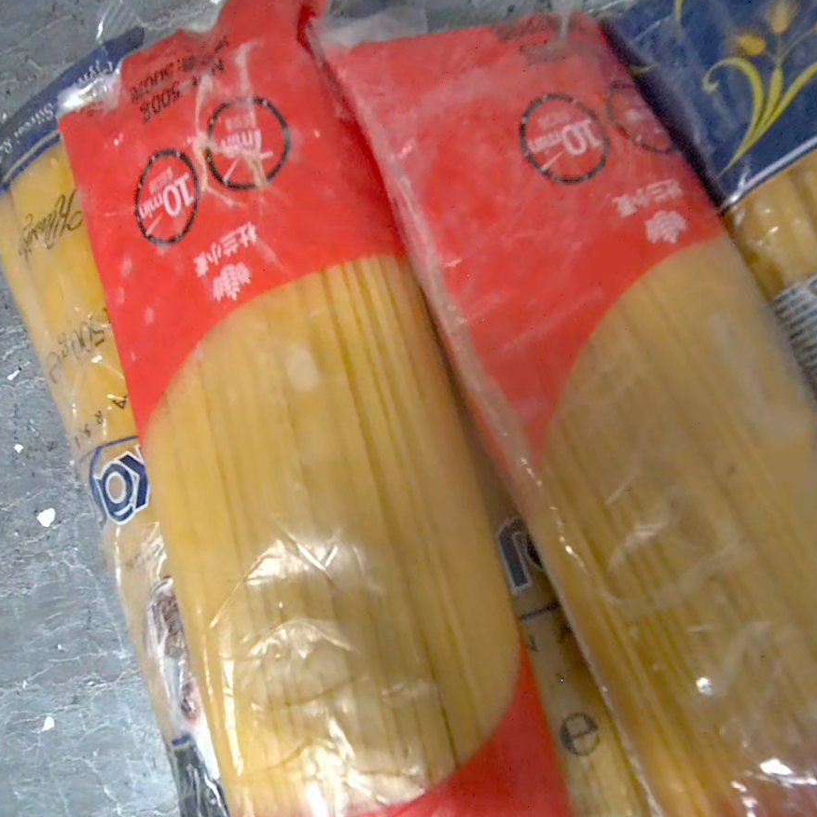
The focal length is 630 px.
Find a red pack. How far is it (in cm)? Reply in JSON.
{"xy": [342, 525], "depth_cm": 14.0}
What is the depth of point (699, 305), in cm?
13.7
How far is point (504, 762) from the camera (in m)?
0.133
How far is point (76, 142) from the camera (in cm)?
17.0
